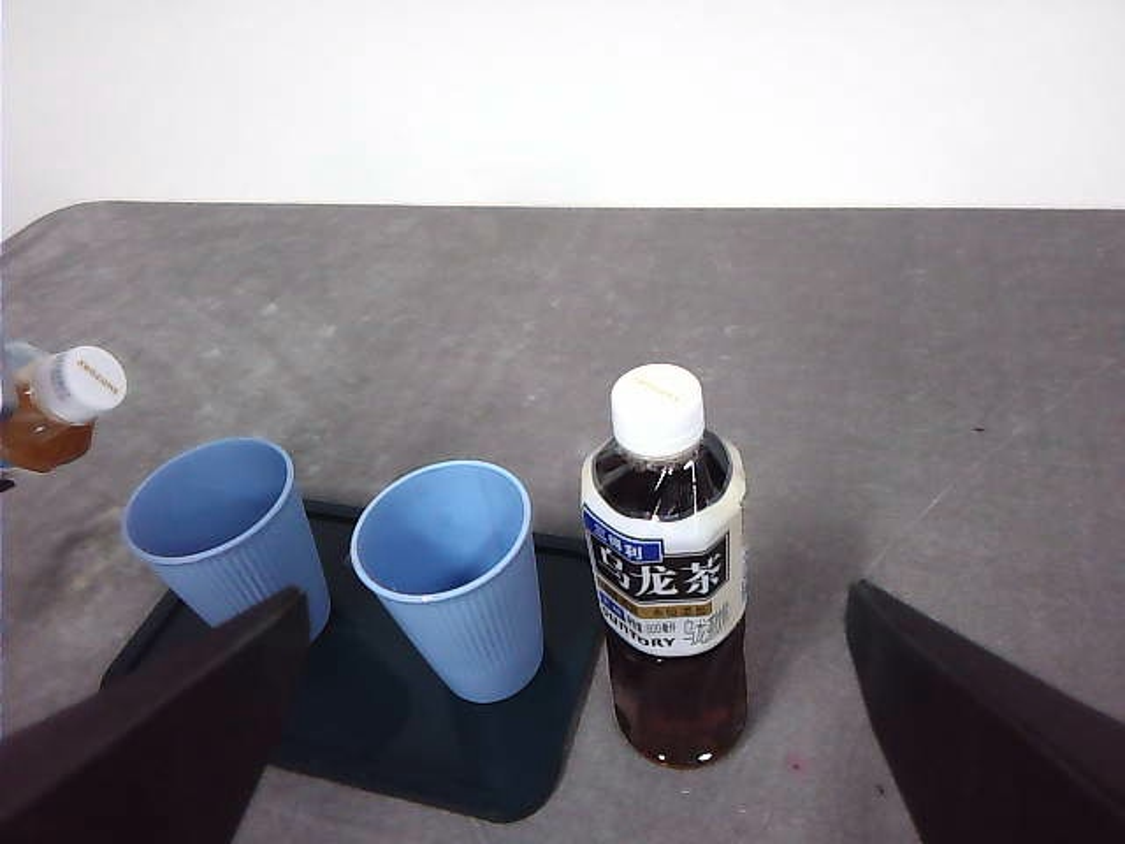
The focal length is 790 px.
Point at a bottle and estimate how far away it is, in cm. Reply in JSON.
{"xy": [665, 482], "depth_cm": 26.9}
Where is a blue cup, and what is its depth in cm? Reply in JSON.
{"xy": [443, 552], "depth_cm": 41.3}
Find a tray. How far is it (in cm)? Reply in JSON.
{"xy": [377, 725], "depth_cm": 40.7}
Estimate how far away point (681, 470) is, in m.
0.270
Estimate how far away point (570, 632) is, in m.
0.435
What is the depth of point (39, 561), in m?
0.524
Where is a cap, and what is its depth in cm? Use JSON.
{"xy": [658, 396], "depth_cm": 26.3}
